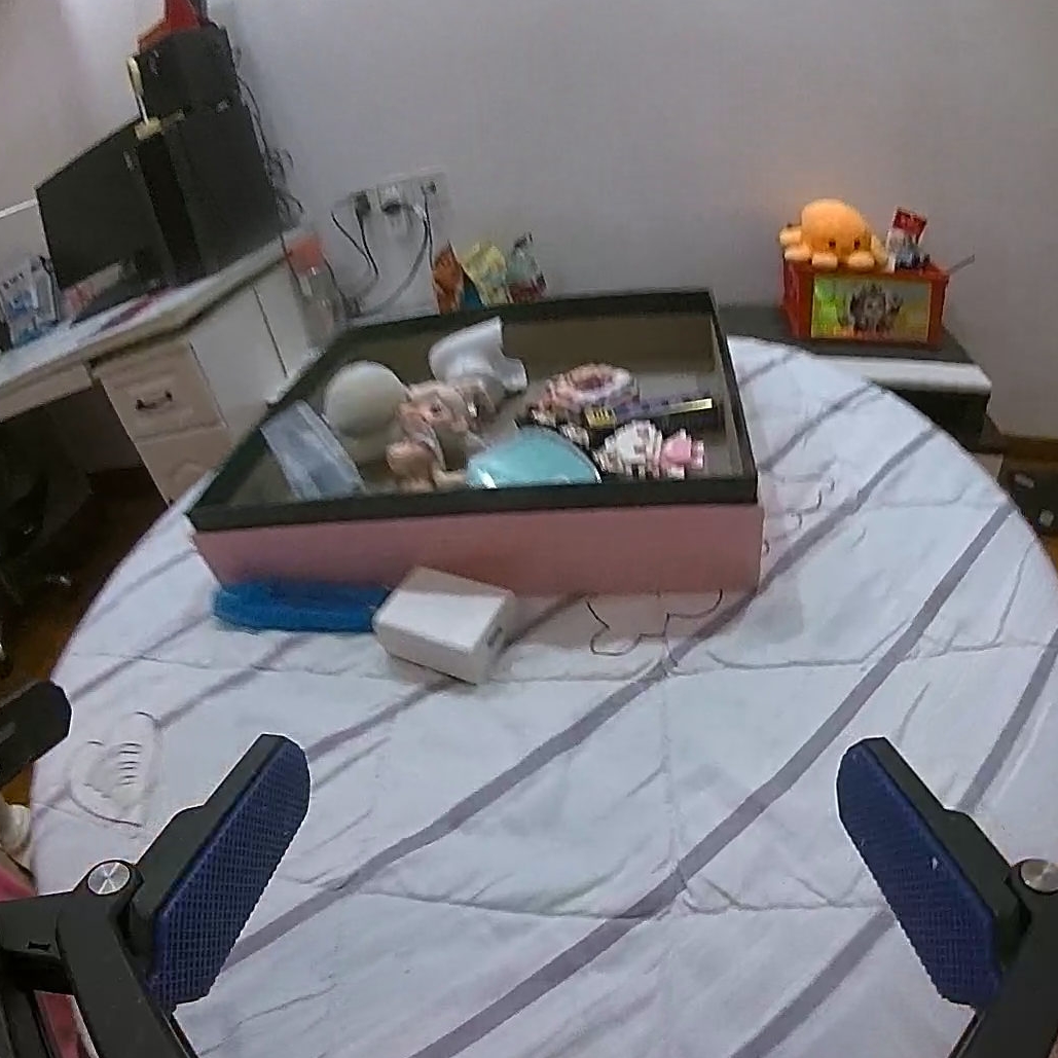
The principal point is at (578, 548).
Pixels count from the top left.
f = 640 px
**What is the camera-relative position of the white charger, in centimeters, with the axes x right, y down, z forward?**
(-5.2, 2.4, 25.5)

**Estimate the offset from the camera to the orange plush in centimeters, expressed along x right, y down, z forward.**
(49.7, -61.0, 99.5)

